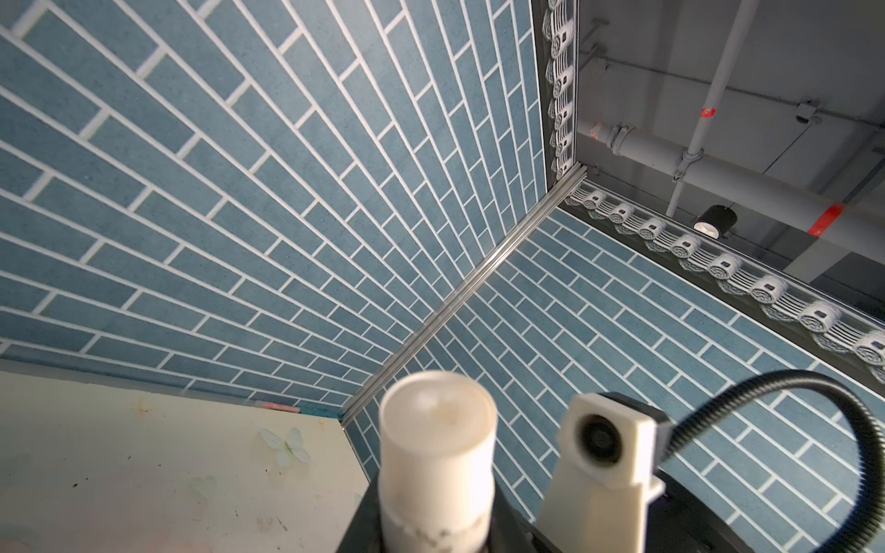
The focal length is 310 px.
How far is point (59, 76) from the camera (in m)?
0.283
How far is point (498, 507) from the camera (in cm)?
7.5
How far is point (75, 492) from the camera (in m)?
0.326
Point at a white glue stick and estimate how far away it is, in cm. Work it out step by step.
Location: (438, 417)
Edges: (380, 461), (491, 463)
Size in the image = √((491 - 380)² + (463 - 461)²) = 111 px
Physical size ≈ 2.3 cm
Distance from the camera = focal length · physical size / size in the image = 310 · 2.3 / 111 = 6.4 cm
